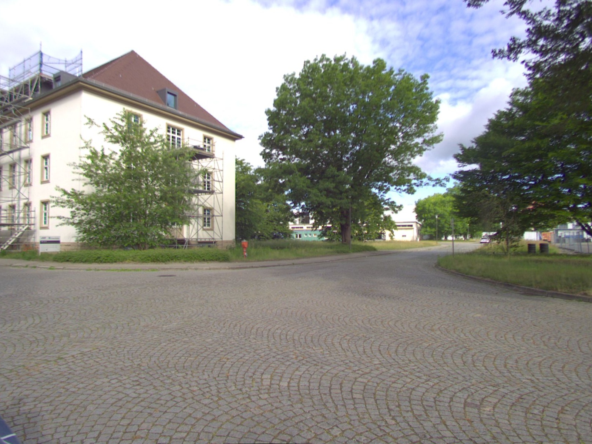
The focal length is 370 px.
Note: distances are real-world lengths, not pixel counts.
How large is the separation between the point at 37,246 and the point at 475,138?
32.9 m

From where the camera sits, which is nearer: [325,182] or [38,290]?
[38,290]

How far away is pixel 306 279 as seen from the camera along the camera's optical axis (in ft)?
42.4

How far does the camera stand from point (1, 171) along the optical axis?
2649 cm

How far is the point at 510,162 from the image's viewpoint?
26208 millimetres

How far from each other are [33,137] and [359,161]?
2810cm

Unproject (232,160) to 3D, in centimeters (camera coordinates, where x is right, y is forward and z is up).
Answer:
(-681, 3914, 644)

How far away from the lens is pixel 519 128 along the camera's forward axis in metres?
24.8

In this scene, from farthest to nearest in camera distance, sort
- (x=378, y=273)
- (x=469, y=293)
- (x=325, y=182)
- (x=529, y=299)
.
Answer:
(x=325, y=182) → (x=378, y=273) → (x=469, y=293) → (x=529, y=299)

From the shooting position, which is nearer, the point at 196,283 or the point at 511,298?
the point at 511,298

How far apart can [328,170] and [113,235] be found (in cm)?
2018

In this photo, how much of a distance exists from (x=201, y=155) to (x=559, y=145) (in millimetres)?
24234

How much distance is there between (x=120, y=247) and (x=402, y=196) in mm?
29248

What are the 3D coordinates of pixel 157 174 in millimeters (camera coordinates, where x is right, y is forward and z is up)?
(-8495, 21988, 2827)

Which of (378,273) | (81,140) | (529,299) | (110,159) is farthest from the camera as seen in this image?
(81,140)

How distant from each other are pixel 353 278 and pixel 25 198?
96.1 ft

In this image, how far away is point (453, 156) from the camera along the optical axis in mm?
27573

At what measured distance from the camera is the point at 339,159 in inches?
1301

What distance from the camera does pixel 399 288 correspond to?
10.9 m

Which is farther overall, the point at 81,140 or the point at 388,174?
the point at 388,174

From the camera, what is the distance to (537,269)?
14.6 metres

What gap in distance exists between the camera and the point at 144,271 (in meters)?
17.7

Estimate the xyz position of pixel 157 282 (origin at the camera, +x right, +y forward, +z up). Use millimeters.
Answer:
(-4580, 11877, -1920)
